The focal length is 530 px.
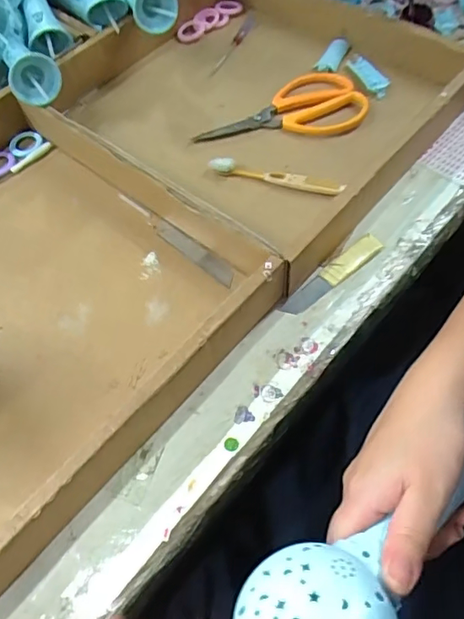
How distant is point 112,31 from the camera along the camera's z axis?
591 millimetres

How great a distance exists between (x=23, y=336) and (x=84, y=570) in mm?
193

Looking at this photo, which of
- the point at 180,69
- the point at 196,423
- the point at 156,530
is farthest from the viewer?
the point at 180,69

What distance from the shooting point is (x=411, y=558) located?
0.893 feet

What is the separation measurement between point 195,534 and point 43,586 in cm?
10.6

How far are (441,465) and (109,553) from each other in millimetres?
228

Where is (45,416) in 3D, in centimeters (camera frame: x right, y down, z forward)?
(-14.6, 8.3, 41.5)

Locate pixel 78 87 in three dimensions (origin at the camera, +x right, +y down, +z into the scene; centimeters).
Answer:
(-17.9, -26.0, 60.3)

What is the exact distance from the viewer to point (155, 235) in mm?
496

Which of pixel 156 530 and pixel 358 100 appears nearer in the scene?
pixel 156 530

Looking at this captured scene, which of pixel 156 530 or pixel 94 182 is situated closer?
pixel 156 530

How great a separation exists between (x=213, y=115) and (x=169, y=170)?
0.262ft

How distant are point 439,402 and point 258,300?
155 mm

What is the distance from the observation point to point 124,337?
0.44 metres

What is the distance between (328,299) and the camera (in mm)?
460

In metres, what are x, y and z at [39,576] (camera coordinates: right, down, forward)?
(-0.131, 0.180, 0.364)

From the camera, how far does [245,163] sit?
0.53 meters

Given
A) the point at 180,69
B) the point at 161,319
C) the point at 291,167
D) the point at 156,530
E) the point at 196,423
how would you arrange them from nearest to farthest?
1. the point at 156,530
2. the point at 196,423
3. the point at 161,319
4. the point at 291,167
5. the point at 180,69

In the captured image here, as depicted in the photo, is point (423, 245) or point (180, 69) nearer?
point (423, 245)

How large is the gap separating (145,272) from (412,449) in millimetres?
276

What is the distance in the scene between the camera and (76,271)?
0.49m

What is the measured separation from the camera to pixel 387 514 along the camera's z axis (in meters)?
0.30

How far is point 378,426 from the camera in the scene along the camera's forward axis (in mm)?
330
